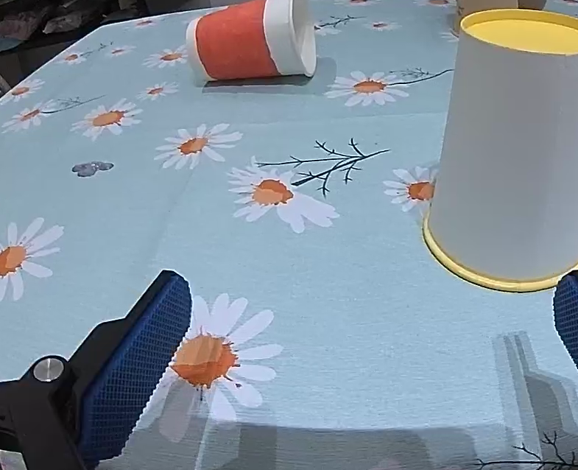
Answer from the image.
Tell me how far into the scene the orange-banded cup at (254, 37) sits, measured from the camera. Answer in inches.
11.8

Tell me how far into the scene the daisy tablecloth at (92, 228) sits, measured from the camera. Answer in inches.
8.8

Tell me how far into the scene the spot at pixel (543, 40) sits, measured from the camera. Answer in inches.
4.4

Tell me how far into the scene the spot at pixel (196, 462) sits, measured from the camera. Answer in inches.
5.0

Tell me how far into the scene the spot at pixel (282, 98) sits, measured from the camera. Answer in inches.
12.3

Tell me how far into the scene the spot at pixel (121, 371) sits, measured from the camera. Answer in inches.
3.4

